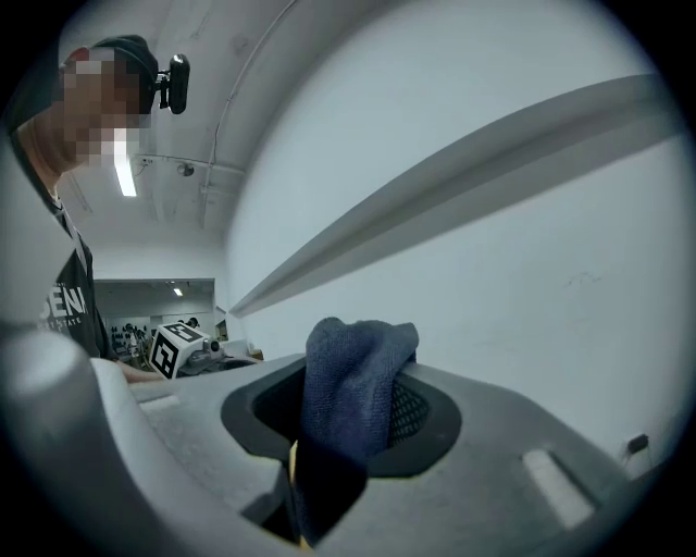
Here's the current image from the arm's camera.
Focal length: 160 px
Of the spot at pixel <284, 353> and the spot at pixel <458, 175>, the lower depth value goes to the spot at pixel <458, 175>.
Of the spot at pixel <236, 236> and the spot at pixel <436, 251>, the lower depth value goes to the spot at pixel <436, 251>.
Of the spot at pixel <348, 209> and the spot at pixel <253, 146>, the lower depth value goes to the spot at pixel <348, 209>.
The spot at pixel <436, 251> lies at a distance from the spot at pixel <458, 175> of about 261 mm.
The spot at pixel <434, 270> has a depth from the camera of 492 mm.
